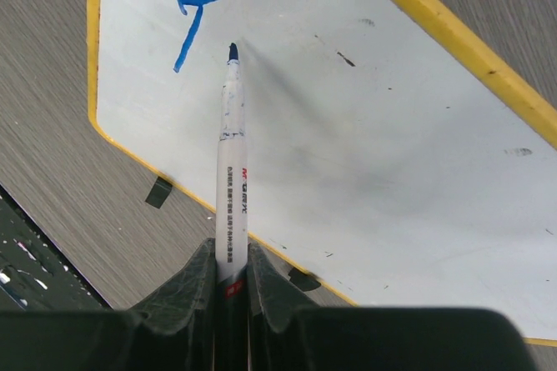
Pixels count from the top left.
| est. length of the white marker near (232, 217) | 3.1 inches. |
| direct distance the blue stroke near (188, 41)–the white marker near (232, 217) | 3.0 inches. |
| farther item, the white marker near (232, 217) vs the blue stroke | The blue stroke. |
